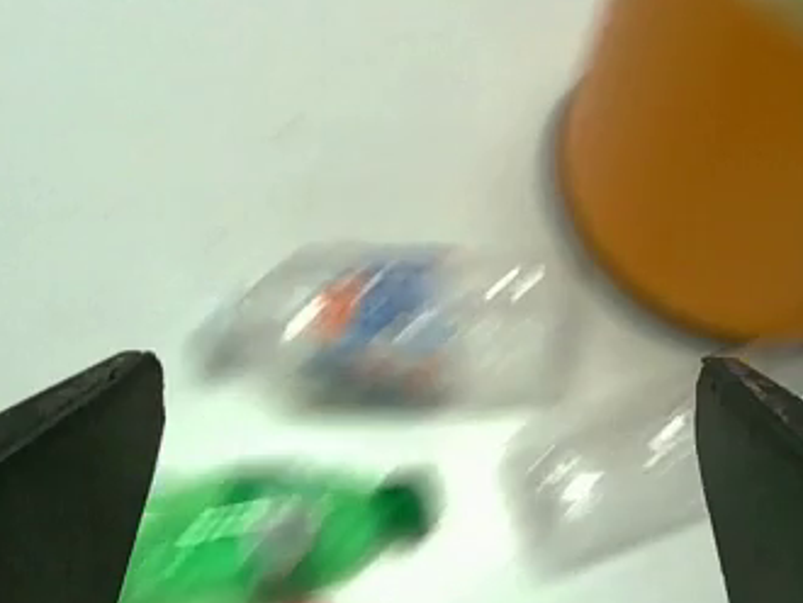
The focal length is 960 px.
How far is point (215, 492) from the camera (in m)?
0.428
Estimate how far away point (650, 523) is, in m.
0.495
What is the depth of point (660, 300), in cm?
51.0
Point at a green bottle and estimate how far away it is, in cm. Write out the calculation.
Pixel: (229, 540)
Edge pixels: (244, 469), (284, 602)
Size in the image = sqrt((284 - 244)**2 + (602 - 469)**2) = 139 px
Actual size ~ 6.2 cm
Distance = focal length * actual size / size in the image = 960 * 6.2 / 139 = 42.8 cm
